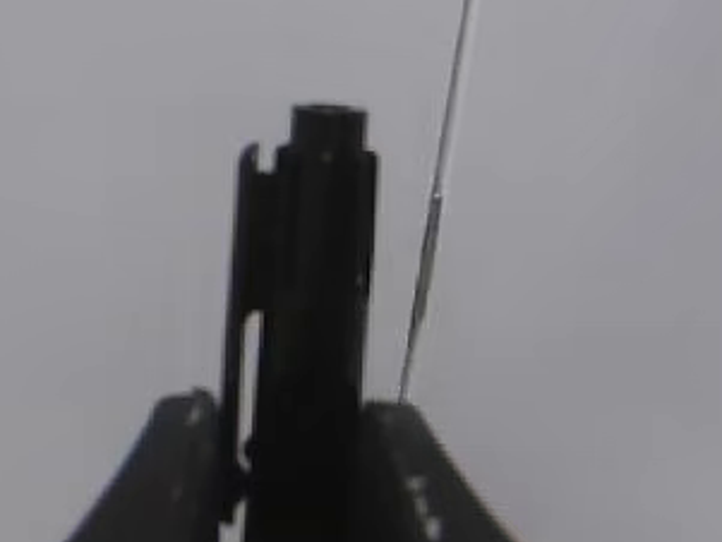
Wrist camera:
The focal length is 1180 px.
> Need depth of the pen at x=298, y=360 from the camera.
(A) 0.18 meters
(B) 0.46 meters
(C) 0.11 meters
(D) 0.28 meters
C
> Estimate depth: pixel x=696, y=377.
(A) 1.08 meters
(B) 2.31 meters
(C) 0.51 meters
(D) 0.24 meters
C
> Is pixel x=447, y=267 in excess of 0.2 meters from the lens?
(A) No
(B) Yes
B
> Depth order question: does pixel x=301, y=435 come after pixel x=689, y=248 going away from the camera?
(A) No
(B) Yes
A
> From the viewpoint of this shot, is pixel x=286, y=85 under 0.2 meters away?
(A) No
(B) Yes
A
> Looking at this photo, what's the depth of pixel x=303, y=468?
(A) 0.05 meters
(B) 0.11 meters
B
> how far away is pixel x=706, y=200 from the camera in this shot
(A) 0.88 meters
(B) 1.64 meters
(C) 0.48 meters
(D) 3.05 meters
C
